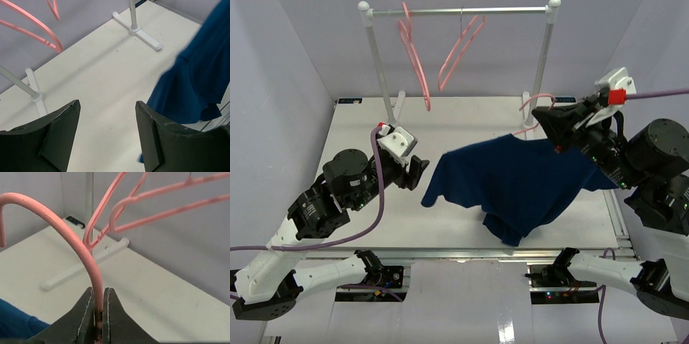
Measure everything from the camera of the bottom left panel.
Tell me the distance from the camera to the point at (133, 265).
96 cm

From the camera's point of view, is the point at (137, 267) more than 200 cm away? Reply YES or NO.
NO

What is the direct line distance between the point at (167, 202) and the point at (29, 294)?
51 cm

Which of the point at (36, 194) and the point at (29, 294) is at the greater distance from the camera?
the point at (36, 194)

What distance is the point at (204, 334) from the camera at?
76 cm

Could you estimate how far the point at (167, 202) is from the camera?
83 cm

What distance is the point at (168, 223) from the camera at?
87 cm

